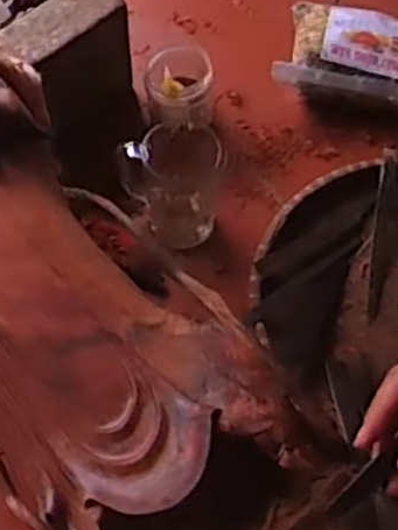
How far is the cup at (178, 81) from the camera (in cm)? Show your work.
Opposite edges: (178, 45), (178, 126)
Real size ≈ 8.7 cm
Size in pixels = 126 - 45 = 81 px
Focal length ≈ 800 px
Distance = focal length × real size / size in pixels = 800 × 8.7 / 81 = 85.9 cm
